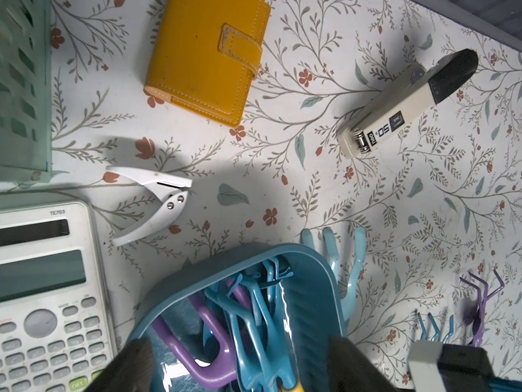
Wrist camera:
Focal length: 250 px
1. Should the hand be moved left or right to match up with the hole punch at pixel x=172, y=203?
Left.
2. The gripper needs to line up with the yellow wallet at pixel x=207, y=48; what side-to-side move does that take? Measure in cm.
2.1 cm left.
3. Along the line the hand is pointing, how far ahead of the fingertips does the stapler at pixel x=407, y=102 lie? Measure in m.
Around 0.195 m.
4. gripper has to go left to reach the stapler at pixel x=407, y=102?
Nope.
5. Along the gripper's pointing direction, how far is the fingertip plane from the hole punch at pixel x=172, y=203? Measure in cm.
Around 10.6 cm.
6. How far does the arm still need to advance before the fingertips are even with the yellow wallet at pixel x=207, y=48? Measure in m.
Around 0.155 m.
